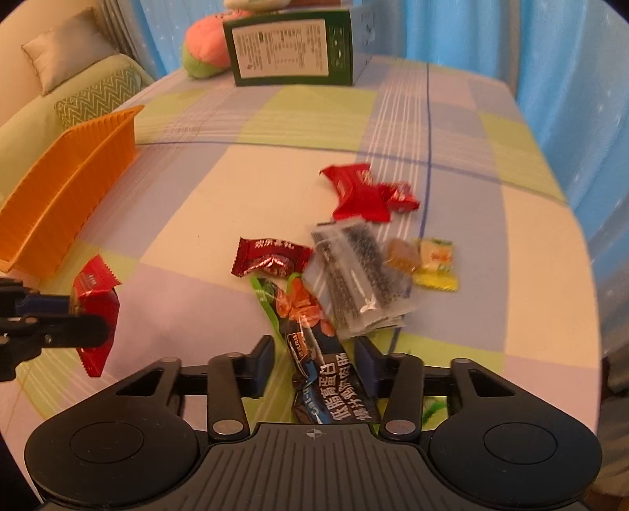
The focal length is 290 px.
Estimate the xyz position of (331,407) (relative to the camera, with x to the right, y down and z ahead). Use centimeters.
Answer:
(0.9, 6.5, 13.2)

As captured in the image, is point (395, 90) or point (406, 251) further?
point (395, 90)

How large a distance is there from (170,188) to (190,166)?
37mm

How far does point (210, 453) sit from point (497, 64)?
0.718m

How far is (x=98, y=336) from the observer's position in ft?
0.423

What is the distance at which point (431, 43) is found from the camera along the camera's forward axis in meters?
0.496

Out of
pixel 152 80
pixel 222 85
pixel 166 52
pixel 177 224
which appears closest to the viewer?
pixel 177 224

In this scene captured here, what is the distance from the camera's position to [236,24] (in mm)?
319

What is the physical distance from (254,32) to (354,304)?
42.7 cm

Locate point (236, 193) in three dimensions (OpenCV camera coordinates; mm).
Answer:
(-71, -72, 260)

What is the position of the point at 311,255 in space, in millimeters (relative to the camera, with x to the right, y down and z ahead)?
(-1, -12, 214)

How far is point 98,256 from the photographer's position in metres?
0.153

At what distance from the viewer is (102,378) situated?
0.559 ft

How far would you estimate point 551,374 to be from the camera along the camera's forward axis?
14.2 cm

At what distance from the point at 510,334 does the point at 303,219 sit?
17.8 centimetres

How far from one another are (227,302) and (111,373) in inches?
4.29

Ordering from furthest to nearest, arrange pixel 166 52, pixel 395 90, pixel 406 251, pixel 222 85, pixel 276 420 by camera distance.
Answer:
pixel 166 52 → pixel 222 85 → pixel 395 90 → pixel 406 251 → pixel 276 420

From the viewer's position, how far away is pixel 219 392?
71 mm

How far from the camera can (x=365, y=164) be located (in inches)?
9.28

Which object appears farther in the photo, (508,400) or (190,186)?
(190,186)

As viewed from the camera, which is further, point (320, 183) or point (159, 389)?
point (320, 183)

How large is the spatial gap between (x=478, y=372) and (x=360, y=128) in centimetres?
29.7

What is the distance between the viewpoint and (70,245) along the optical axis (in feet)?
0.835
